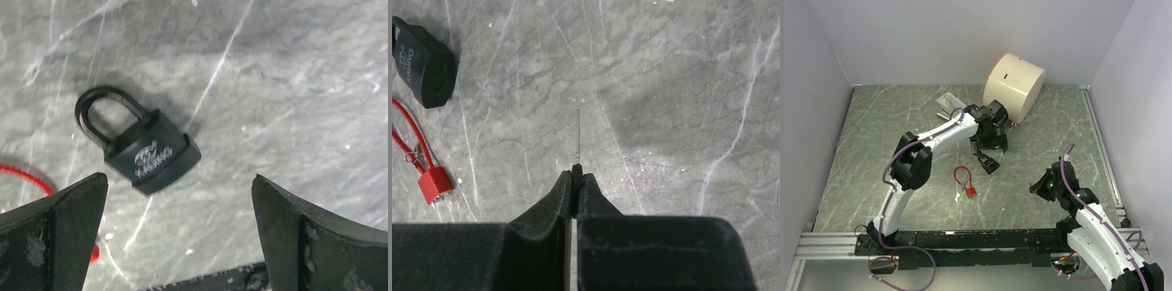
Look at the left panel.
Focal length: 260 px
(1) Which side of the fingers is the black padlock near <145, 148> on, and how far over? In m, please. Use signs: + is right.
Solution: -0.024
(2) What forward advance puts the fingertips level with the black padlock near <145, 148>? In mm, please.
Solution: 31
